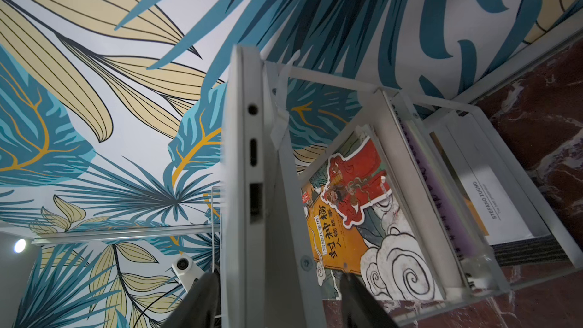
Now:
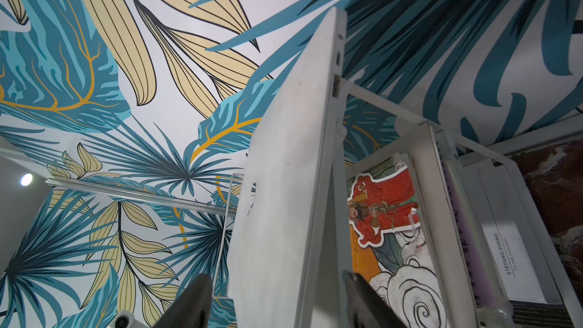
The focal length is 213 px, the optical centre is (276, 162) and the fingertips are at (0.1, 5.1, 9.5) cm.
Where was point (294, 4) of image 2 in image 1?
[218, 1]
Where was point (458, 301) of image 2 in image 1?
[440, 258]
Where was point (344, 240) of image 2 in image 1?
[301, 236]
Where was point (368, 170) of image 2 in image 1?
[337, 150]
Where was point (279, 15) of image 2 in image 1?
[208, 16]
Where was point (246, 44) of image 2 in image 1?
[185, 53]
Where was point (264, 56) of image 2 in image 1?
[208, 61]
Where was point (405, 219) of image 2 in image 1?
[378, 189]
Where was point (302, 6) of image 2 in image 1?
[227, 1]
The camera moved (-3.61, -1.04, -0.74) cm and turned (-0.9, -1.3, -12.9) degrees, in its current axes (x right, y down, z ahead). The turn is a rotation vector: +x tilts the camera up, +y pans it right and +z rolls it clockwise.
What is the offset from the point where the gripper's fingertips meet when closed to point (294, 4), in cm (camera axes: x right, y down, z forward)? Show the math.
Same point in image 1: (218, 1)
Lens distortion: small
Corrected for the turn = (218, 1) rotated by (0.9, 1.3, 12.9) degrees = (260, -12)
Disparity in x = 260 - 294 = -34 px
Pixels from centre = 260 - 276 = -16 px
Depth = (focal length * move right - pixels from centre * move ahead) / disparity = (213 * (-3.61) - (-16) * (-0.74)) / (-34) = (-768.93 - 11.84) / (-34) = -780.77 / (-34) = 23.0 cm
Right of the camera: about 1.9 cm
Down from the camera: about -15.9 cm
From the fingertips = (right, down, depth) - fingertips = (1.9, -15.9, 23.0) - (0.1, 5.1, 9.5) = (1.8, -21.0, 13.5) cm
Would closing now pinch that exact spot? no
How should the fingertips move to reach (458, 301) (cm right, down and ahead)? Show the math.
Same point in image 1: (440, 258)
Lens distortion: small
Corrected for the turn = (440, 258) rotated by (0.9, 1.3, 12.9) degrees = (421, 290)
Disparity in x = 421 - 458 = -37 px
Pixels from centre = 421 - 276 = 145 px
Depth = (focal length * move right - pixels from centre * move ahead) / disparity = (213 * (-3.61) - 145 * (-0.74)) / (-37) = (-768.93 - (-107.3)) / (-37) = -661.63 / (-37) = 17.9 cm
Right of the camera: about 15.3 cm
Down from the camera: about 10.9 cm
From the fingertips = (right, down, depth) - fingertips = (15.3, 10.9, 17.9) - (0.1, 5.1, 9.5) = (15.2, 5.8, 8.4) cm
Would closing now pinch that exact spot? no
